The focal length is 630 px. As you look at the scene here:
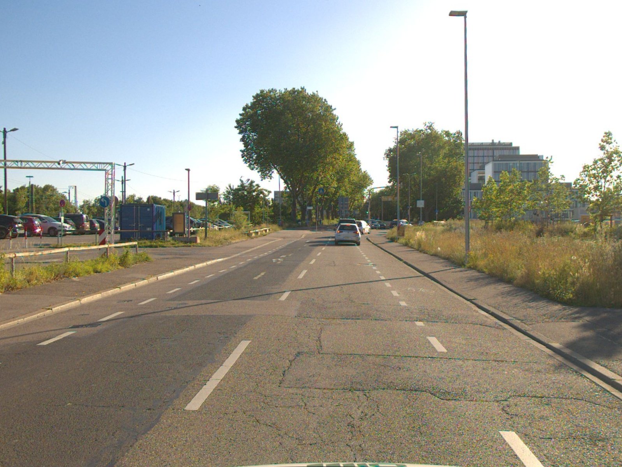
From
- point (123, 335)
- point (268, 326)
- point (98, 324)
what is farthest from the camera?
point (98, 324)

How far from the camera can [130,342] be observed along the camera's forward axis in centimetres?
789

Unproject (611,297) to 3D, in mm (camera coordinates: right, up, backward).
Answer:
(5558, -1120, -11510)

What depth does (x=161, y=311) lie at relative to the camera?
1059cm

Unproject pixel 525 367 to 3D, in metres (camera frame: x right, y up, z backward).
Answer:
(2.31, -1.38, -6.74)

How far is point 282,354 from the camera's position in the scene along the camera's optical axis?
727 cm

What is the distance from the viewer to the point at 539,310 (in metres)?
10.7

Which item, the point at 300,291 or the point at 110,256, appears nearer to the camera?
the point at 300,291

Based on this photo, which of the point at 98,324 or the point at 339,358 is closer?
the point at 339,358

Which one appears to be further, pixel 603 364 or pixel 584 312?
pixel 584 312

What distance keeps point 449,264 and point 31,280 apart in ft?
41.8

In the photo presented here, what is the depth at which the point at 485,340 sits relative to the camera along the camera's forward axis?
8293 millimetres

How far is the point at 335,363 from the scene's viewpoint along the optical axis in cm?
689

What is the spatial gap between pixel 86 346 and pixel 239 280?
812cm

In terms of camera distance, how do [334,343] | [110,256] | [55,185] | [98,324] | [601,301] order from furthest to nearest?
[55,185], [110,256], [601,301], [98,324], [334,343]

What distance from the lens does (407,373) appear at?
6.31 m

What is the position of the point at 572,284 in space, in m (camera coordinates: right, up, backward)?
(5.31, -0.98, -12.67)

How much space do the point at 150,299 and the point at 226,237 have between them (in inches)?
1300

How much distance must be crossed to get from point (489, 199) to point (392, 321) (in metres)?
52.9

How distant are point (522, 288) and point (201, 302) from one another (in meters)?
7.17

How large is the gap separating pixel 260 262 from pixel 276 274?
5.06 meters

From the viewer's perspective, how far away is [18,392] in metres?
5.71

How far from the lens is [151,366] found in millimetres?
6595
